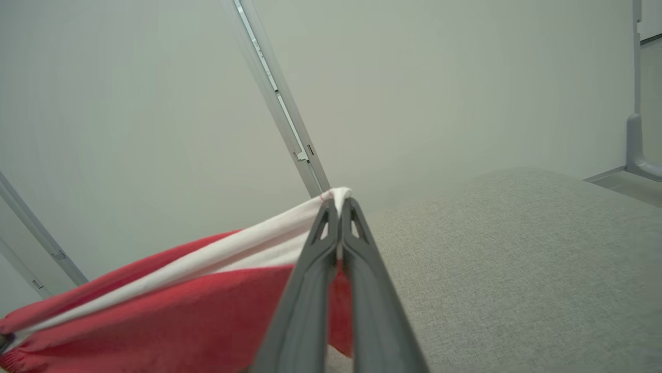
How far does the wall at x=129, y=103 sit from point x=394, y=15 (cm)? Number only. 72.7
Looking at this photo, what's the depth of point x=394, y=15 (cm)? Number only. 58.7
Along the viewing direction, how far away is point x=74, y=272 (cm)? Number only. 85.1
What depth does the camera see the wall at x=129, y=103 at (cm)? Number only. 68.1
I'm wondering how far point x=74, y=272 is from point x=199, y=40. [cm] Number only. 90.5
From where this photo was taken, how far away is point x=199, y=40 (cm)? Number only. 62.6
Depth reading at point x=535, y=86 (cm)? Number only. 62.0
